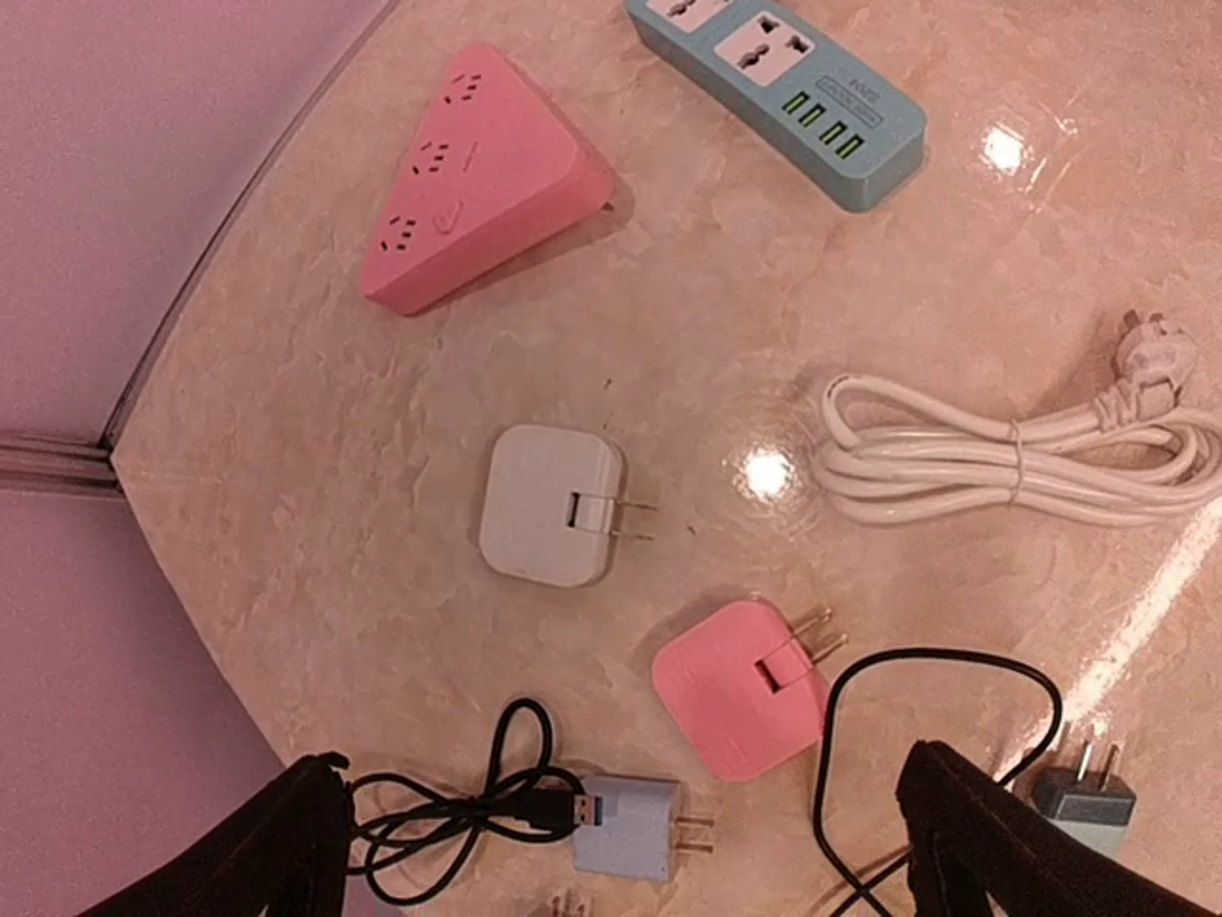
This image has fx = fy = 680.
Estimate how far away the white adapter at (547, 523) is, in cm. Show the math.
Physical span ≈ 6.4 cm
Edges: (538, 581), (564, 430)
Span in pixels = sqrt((564 - 538)^2 + (581 - 430)^2) = 153 px
Distance = focal length * physical span / span in pixels = 680 * 6.4 / 153 = 28.4 cm
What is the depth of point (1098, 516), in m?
0.210
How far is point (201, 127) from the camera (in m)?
0.361
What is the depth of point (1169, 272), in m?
0.213
